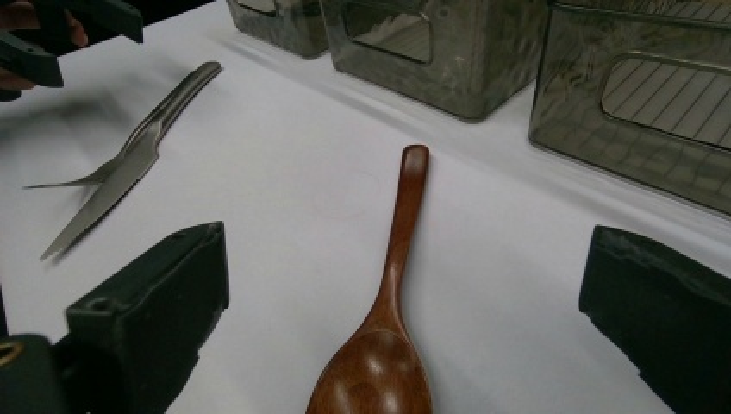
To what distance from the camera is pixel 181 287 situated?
0.222 ft

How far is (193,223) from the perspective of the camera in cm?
21.4

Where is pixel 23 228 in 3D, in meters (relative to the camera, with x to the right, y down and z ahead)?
(-0.217, 0.014, 0.236)

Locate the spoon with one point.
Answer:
(385, 344)

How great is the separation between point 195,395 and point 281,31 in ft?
1.03

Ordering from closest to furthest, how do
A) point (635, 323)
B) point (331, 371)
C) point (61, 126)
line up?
point (635, 323) < point (331, 371) < point (61, 126)

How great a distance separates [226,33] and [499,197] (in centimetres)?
38.1

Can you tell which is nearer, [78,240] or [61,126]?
[78,240]

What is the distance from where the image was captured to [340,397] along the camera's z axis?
0.12m

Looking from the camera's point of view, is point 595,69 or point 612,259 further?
point 595,69

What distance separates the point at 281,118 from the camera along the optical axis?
0.28 meters

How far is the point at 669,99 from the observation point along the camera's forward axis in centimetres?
22.3

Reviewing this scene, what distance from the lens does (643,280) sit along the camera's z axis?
0.07m

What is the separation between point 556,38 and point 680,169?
0.08m

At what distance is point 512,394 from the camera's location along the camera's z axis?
0.13 m

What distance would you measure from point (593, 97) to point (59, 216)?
31.6cm

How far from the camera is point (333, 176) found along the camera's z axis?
0.730 ft

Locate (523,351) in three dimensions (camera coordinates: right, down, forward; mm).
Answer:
(58, 53, 137)
